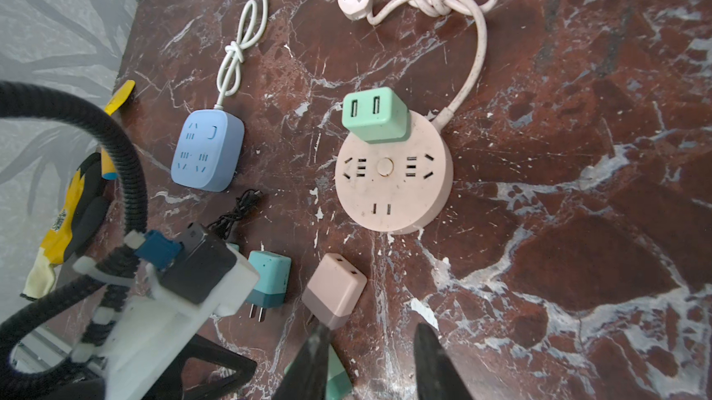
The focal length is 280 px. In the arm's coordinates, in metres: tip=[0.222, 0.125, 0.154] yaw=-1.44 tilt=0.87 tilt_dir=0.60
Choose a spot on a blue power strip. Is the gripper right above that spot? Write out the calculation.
Blue power strip: at (207, 151)
Where the gripper would land: (453, 294)
Offset right in the picture ≈ -0.280 m
Offset up in the picture ≈ 0.150 m
Picture right, in the arm's axes = (cos(yaw), sin(yaw)) = (cos(-1.44), sin(-1.44)) = (0.130, -0.991)
Picture up, in the arm's axes = (-sin(yaw), cos(yaw)) = (0.991, 0.130)
Move = offset right × picture right + offset up × picture up = -0.280 × (0.130, -0.991) + 0.150 × (0.991, 0.130) = (0.112, 0.297) m
Goal = tip + move = (0.222, 0.125) + (0.112, 0.297) = (0.334, 0.422) m
Length of the move = √(0.112² + 0.297²) = 0.317 m
Lined up (within 0.02 m)? 0.317 ≥ 0.02, so no
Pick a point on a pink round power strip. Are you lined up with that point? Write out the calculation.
Pink round power strip: at (393, 183)
Where the gripper would land: (453, 294)
Offset right in the picture ≈ -0.035 m
Offset up in the picture ≈ 0.081 m
Picture right, in the arm's axes = (cos(yaw), sin(yaw)) = (cos(-1.44), sin(-1.44)) = (0.130, -0.991)
Picture up, in the arm's axes = (-sin(yaw), cos(yaw)) = (0.991, 0.130)
Move = offset right × picture right + offset up × picture up = -0.035 × (0.130, -0.991) + 0.081 × (0.991, 0.130) = (0.076, 0.045) m
Goal = tip + move = (0.222, 0.125) + (0.076, 0.045) = (0.298, 0.170) m
Length of the move = √(0.076² + 0.045²) = 0.088 m
Lined up (within 0.02 m)? 0.088 ≥ 0.02, so no
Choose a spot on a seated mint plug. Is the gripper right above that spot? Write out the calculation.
Seated mint plug: at (374, 114)
Where the gripper would land: (453, 294)
Offset right in the picture ≈ -0.029 m
Offset up in the picture ≈ 0.117 m
Picture right, in the arm's axes = (cos(yaw), sin(yaw)) = (cos(-1.44), sin(-1.44)) = (0.130, -0.991)
Picture up, in the arm's axes = (-sin(yaw), cos(yaw)) = (0.991, 0.130)
Move = offset right × picture right + offset up × picture up = -0.029 × (0.130, -0.991) + 0.117 × (0.991, 0.130) = (0.112, 0.044) m
Goal = tip + move = (0.222, 0.125) + (0.112, 0.044) = (0.334, 0.169) m
Length of the move = √(0.112² + 0.044²) = 0.120 m
Lined up (within 0.02 m)? 0.120 ≥ 0.02, so no
